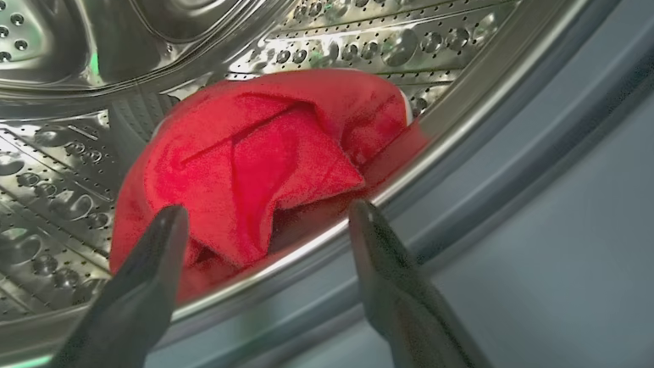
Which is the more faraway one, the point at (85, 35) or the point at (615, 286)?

The point at (85, 35)

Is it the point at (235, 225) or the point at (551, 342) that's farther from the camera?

The point at (235, 225)

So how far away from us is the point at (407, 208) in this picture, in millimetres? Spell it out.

One hundred twenty-seven millimetres

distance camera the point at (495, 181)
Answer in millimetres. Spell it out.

One hundred thirteen millimetres

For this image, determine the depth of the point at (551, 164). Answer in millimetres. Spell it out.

One hundred three millimetres

